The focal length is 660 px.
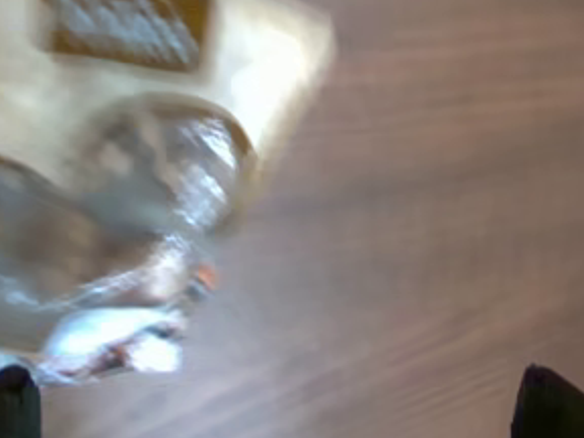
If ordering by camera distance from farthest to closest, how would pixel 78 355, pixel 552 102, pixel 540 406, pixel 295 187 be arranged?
1. pixel 552 102
2. pixel 295 187
3. pixel 78 355
4. pixel 540 406

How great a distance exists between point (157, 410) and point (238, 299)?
75 millimetres

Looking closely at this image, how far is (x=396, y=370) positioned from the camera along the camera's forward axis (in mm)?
393

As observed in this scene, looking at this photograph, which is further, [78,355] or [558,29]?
[558,29]

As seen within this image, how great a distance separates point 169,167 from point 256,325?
0.388 feet

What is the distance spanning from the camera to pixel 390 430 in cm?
40.8

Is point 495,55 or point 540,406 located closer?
point 540,406

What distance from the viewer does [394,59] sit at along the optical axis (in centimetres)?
32.4

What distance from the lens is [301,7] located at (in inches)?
11.82

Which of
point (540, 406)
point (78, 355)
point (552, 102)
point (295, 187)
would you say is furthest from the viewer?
point (552, 102)

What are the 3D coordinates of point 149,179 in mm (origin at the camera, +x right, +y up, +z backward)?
(-59, 17, -269)

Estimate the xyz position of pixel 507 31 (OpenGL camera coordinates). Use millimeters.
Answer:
(111, 97, -337)

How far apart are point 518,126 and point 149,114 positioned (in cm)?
20.5

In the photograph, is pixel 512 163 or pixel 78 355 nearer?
pixel 78 355

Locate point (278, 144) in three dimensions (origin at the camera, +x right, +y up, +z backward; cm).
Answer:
(-0.7, 3.7, -32.2)

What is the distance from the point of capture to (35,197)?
26.9 cm

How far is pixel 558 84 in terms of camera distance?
0.357 metres

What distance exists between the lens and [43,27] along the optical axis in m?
0.248

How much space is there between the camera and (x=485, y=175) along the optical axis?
14.32 inches

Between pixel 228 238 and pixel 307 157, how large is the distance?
0.057 m

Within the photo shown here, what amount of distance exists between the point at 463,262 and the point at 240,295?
130mm

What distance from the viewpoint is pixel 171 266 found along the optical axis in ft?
0.945

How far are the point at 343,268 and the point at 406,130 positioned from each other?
8.0 cm
